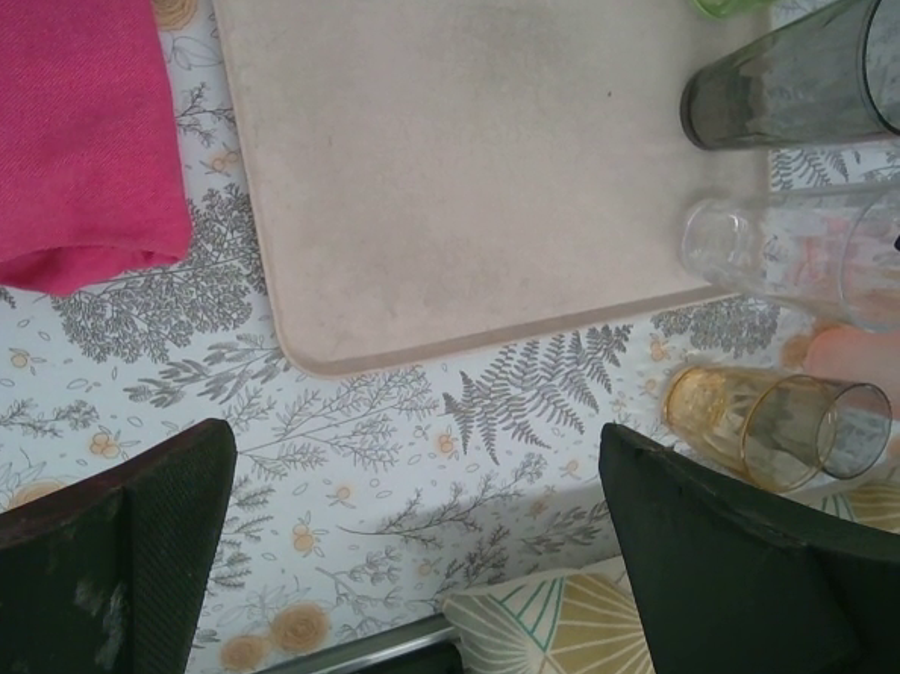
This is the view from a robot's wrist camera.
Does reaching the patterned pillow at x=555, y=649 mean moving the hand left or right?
right
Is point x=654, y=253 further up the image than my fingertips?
yes
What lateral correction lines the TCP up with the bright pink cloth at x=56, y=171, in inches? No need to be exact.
7 to the left
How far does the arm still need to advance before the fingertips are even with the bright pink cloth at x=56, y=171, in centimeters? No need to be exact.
17
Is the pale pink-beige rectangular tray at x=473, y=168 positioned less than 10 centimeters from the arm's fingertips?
no
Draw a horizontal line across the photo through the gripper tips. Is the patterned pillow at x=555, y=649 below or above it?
below
